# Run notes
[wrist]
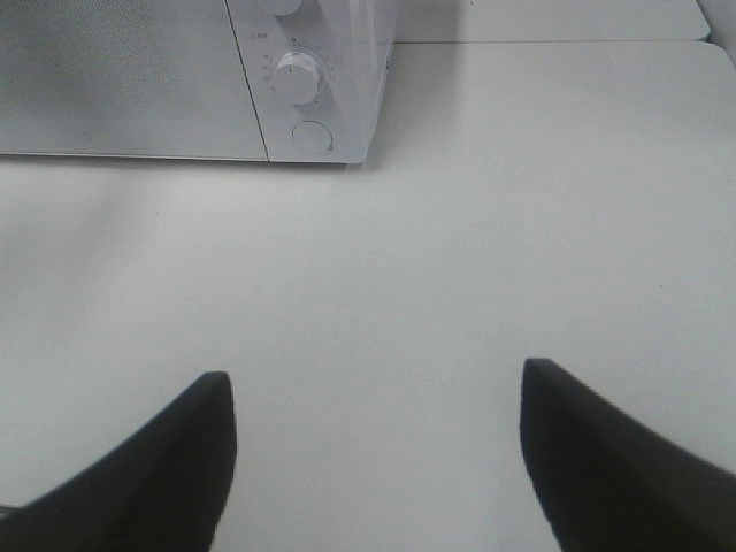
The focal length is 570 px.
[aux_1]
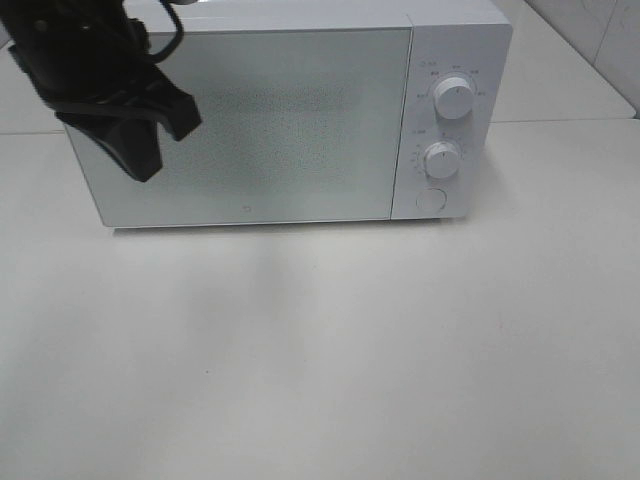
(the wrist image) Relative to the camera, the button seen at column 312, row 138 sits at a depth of 50.1 cm.
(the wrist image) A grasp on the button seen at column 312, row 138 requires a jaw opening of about 3.4 cm.
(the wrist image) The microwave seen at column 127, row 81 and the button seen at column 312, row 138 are 15.8 cm apart.
